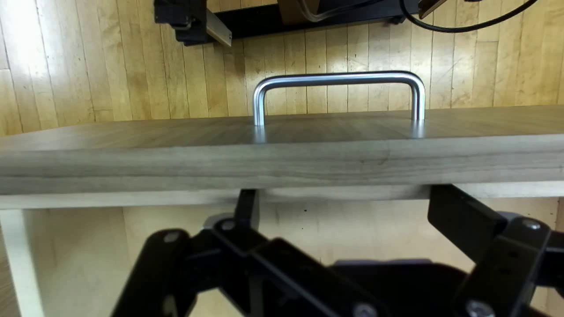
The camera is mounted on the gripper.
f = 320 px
point column 392, row 23 z distance from camera - 87.9cm.
point column 260, row 283 camera range - 9.1cm.
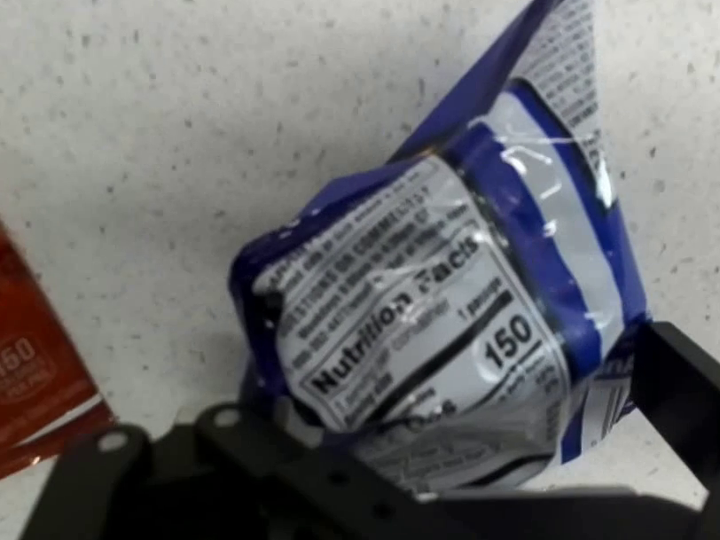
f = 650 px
point column 707, row 209 z distance from camera - 19.1cm.
point column 232, row 404 camera range - 11.5cm.
